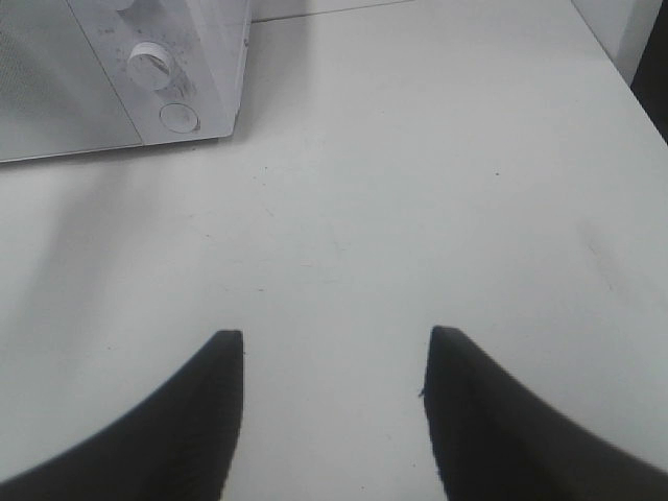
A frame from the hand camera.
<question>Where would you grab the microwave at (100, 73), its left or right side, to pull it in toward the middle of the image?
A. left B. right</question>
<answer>B</answer>
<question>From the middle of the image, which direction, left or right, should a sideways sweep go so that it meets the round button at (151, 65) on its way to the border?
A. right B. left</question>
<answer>B</answer>
